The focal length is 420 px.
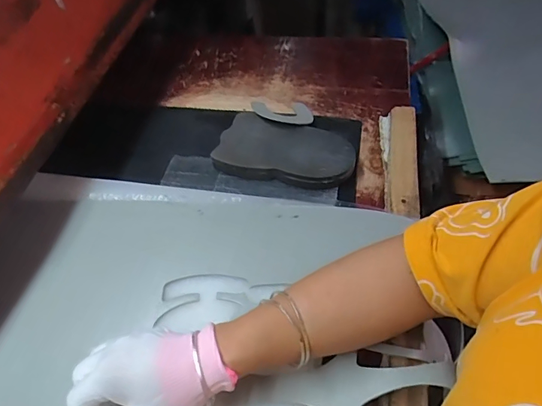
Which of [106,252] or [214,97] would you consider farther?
[214,97]

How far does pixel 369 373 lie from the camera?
35.8cm

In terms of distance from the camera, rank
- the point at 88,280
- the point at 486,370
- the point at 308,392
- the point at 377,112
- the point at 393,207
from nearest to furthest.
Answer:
the point at 486,370
the point at 308,392
the point at 88,280
the point at 393,207
the point at 377,112

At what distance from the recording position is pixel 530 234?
272 millimetres

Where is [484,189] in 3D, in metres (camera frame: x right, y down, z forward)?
(0.470, -0.029, 0.940)

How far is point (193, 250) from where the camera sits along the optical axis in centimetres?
48.8

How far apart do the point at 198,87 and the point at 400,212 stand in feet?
1.379

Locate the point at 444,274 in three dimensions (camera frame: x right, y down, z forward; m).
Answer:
(0.128, 0.053, 0.316)

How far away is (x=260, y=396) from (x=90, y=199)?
0.304m

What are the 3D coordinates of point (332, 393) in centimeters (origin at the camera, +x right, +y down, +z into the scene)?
(5.0, 15.8, 35.3)

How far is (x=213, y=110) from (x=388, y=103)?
0.284 metres

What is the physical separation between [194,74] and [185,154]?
22.4 cm

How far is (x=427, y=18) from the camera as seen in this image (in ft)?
4.451

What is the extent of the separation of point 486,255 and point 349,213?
0.657ft

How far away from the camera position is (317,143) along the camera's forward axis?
1.897ft

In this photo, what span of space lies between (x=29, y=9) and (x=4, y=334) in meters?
0.345

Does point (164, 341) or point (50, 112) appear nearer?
point (164, 341)

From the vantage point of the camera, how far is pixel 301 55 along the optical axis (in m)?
0.794

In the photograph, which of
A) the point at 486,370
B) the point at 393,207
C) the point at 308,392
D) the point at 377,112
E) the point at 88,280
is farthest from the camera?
the point at 377,112

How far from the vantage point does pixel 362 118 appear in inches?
26.00

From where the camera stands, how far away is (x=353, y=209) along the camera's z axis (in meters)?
0.484

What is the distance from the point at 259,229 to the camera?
485 mm

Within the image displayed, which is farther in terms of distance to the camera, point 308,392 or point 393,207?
point 393,207
